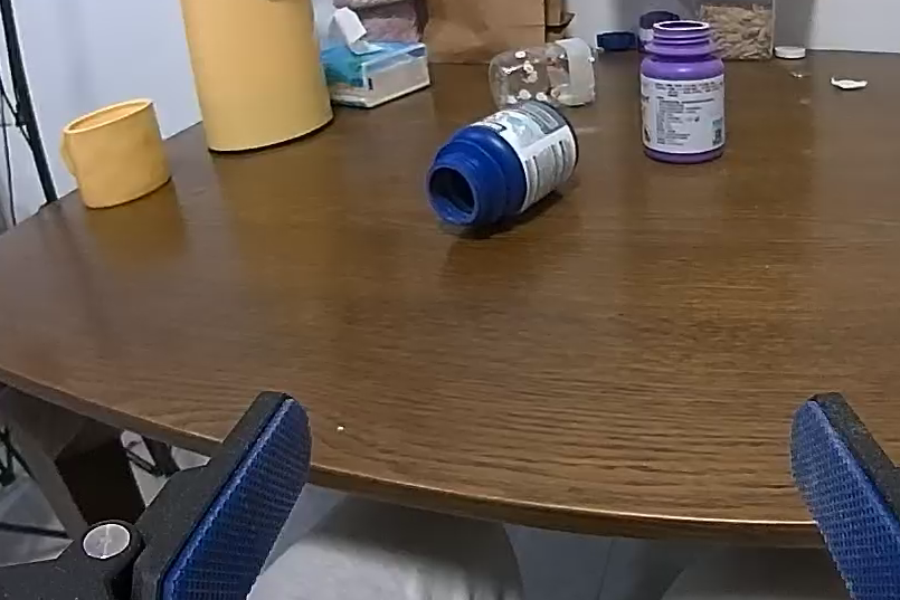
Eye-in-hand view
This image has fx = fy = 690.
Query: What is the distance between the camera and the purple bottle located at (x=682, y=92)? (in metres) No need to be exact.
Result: 0.48 m
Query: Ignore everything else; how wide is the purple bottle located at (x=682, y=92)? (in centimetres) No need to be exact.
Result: 6 cm
